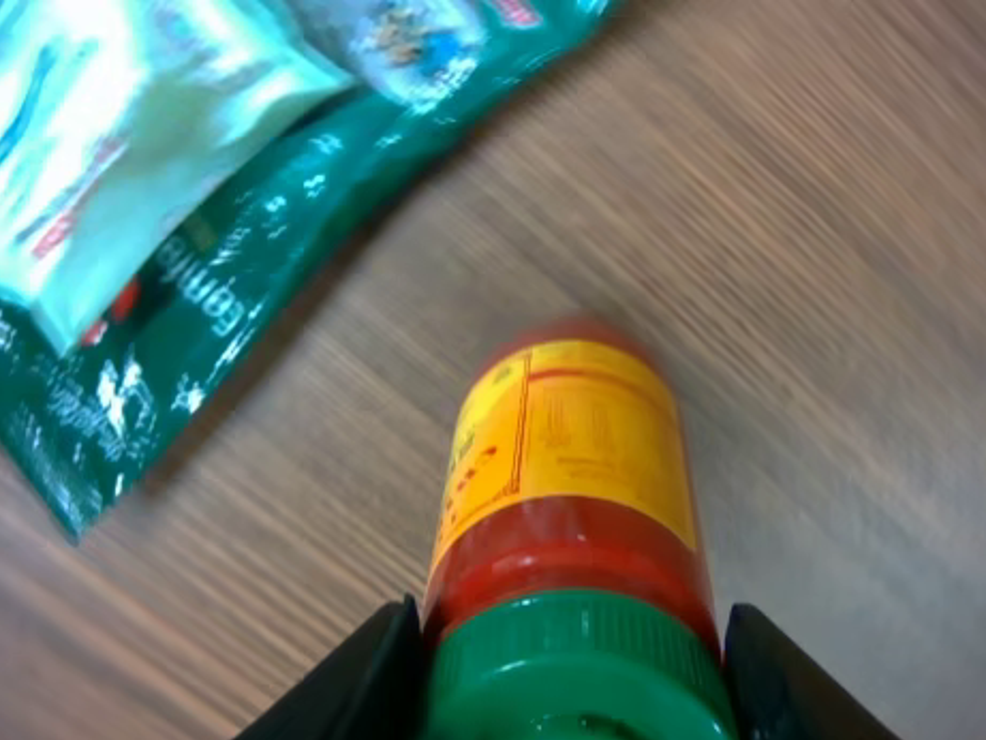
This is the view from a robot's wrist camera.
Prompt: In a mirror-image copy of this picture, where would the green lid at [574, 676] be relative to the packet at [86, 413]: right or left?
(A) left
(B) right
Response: (A) left

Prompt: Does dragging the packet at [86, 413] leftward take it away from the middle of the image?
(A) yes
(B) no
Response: (A) yes

